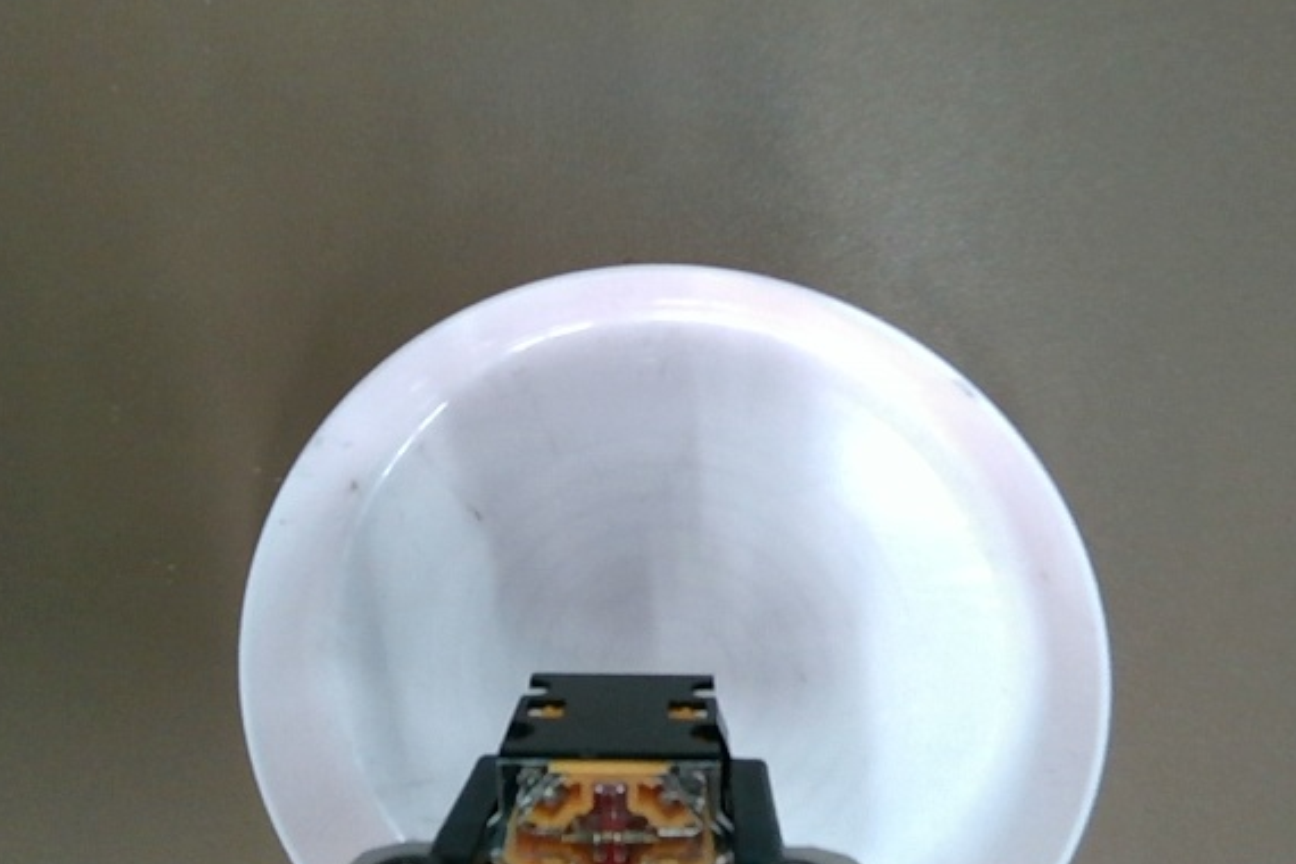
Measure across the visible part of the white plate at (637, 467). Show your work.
Actual size: about 17.9 cm
Edge pixels: (250, 572), (1098, 596)
Apparent size = sqrt((1098 - 250)^2 + (596 - 572)^2) = 848 px
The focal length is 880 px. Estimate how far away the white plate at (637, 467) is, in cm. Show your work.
Depth = focal length * actual size / apparent size = 880 * 17.9 / 848 = 18.6 cm
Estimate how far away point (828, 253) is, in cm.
18.6
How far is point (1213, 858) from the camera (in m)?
0.208
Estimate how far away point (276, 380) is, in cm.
19.5
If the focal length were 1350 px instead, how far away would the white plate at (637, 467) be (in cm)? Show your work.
Depth = focal length * actual size / apparent size = 1350 * 17.9 / 848 = 28.5 cm
